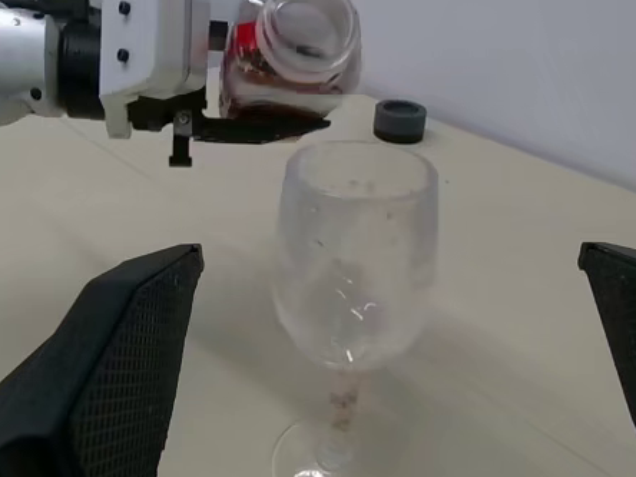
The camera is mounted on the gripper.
Estimate the distance that separates the spot at (174,377) and the drink near (259,80).
[A] 11.6 cm
[B] 7.5 cm
[C] 4.8 cm
[D] 18.2 cm
[D] 18.2 cm
Is the spot at (40,238) at less than 30 cm from the camera?
[A] No
[B] Yes
[A] No
Estimate the distance from the camera to the drink near (259,80).
[A] 6.1 cm
[B] 15.5 cm
[C] 24.7 cm
[D] 9.7 cm
[C] 24.7 cm
How far does the spot at (194,131) lie from the point of view of this shot?
[A] 61.4 cm
[B] 6.5 cm
[C] 29.0 cm
[D] 13.7 cm
[C] 29.0 cm
Quick one: depth of the spot at (628,165)?
[A] 32.3 cm
[B] 61.7 cm
[C] 16.9 cm
[D] 117.8 cm
[B] 61.7 cm
Does the spot at (171,205) sit beyond the 100 cm mark from the camera?
[A] Yes
[B] No
[B] No
Work out how far the spot at (292,102) is from the camera's viewpoint.
[A] 12.9 cm
[B] 26.2 cm
[C] 53.2 cm
[B] 26.2 cm
